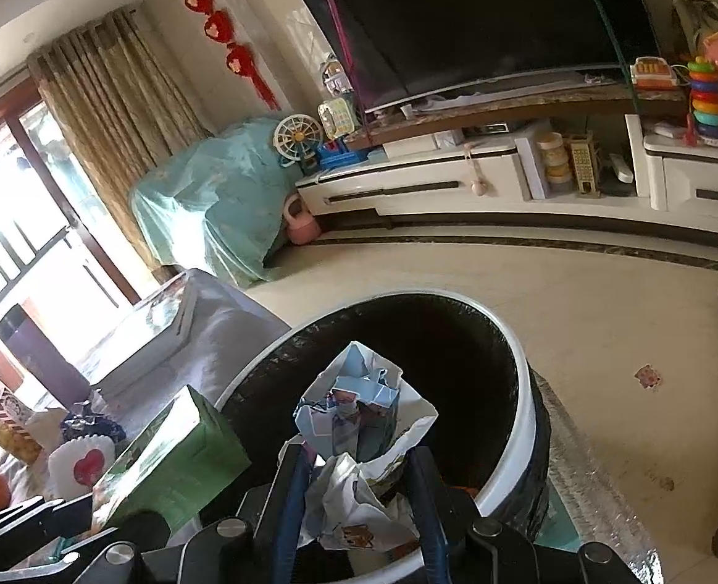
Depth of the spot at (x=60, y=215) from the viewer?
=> From the lens, the spot at (x=60, y=215) is about 1705 millimetres away.
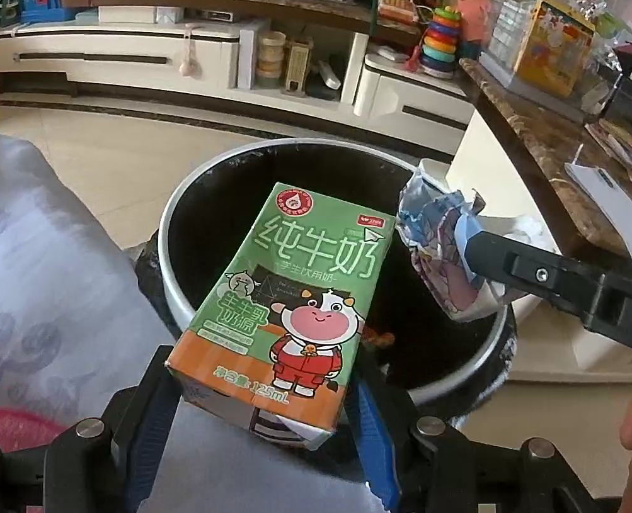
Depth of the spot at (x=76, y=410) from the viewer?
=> From the lens, the spot at (x=76, y=410) is about 134 millimetres away.
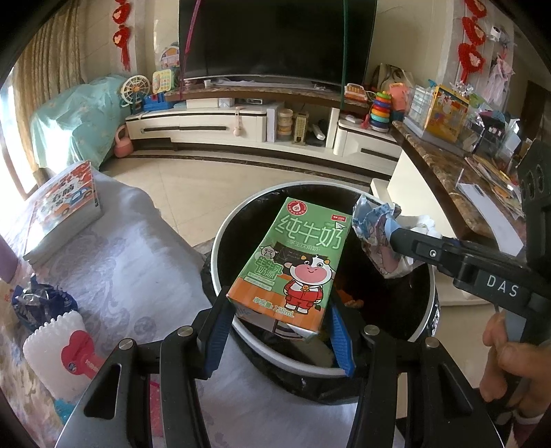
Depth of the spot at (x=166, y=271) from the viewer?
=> From the lens, the spot at (x=166, y=271) is about 170 millimetres away.
